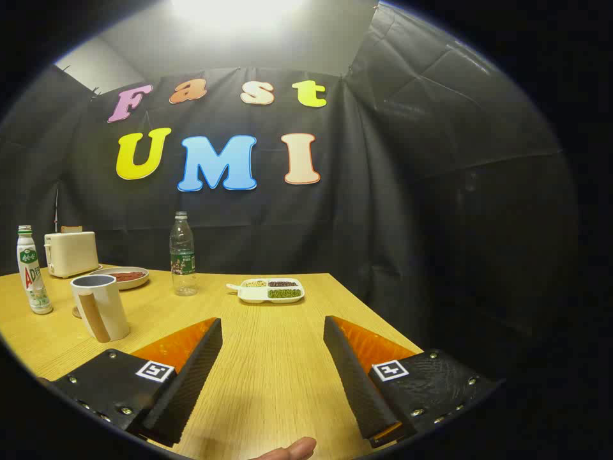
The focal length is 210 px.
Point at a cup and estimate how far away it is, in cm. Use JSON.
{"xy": [110, 323], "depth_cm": 20.8}
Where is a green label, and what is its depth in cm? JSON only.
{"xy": [182, 260], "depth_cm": 47.1}
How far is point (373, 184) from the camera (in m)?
0.820
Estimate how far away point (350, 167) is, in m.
0.887
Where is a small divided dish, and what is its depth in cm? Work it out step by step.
Position in the image: (253, 289)
Edge pixels: (236, 290), (304, 290)
Size in pixels = 304 − 236 = 68 px
Actual size ≈ 15.2 cm
Distance from the camera = focal length × actual size / size in pixels = 210 × 15.2 / 68 = 46.9 cm
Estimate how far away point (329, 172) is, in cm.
92.8
